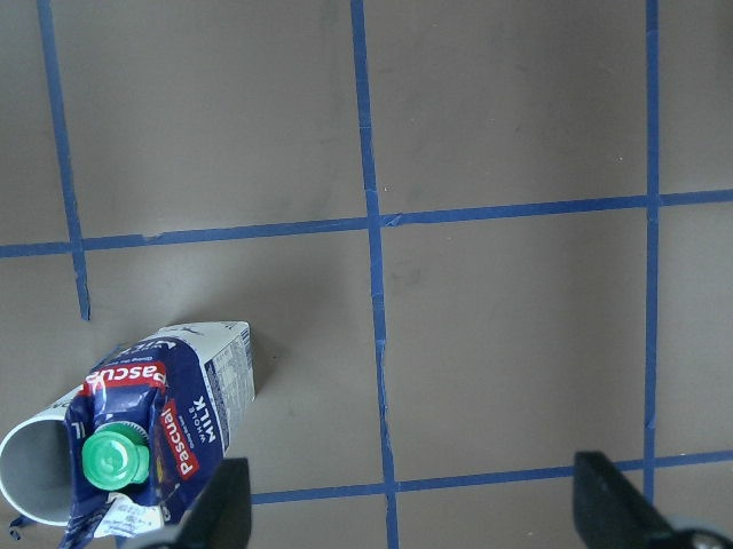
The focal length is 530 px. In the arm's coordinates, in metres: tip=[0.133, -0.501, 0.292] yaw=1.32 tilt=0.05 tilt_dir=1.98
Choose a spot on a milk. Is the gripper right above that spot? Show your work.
Milk: pixel (159, 423)
Going straight down, the gripper lands at: (371, 313)
Gap right in the image ≈ -0.117 m
Gap up in the image ≈ -0.027 m
Image right, in the arm's axes = (cos(yaw), sin(yaw)) = (cos(1.32), sin(1.32)) = (0.248, 0.969)
Image up, in the arm's axes = (-sin(yaw), cos(yaw)) = (-0.969, 0.248)
Move = gap right · image right + gap up · image up = -0.117 · (0.248, 0.969) + (-0.027) · (-0.969, 0.248) = (-0.003, -0.120) m
New position = tip + move = (0.133, -0.501) + (-0.003, -0.120) = (0.130, -0.621) m
Length of the move = √((-0.003)² + (-0.120)²) = 0.120 m
Lined up (within 0.02 m)? 0.120 ≥ 0.02, so no
